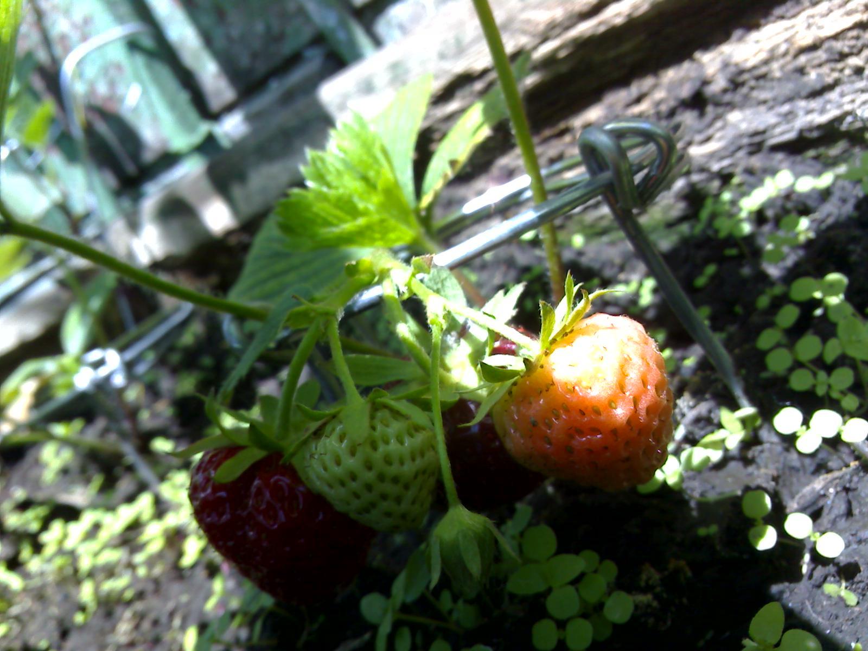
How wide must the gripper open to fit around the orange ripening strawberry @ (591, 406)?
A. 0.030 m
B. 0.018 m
A
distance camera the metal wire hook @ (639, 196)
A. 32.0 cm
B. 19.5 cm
B
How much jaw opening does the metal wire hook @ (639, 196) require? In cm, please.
1.8 cm
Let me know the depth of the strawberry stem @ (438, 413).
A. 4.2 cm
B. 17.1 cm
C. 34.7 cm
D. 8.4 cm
B
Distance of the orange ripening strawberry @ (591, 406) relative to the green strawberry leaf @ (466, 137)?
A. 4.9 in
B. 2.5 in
A
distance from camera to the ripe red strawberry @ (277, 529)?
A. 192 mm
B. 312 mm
A
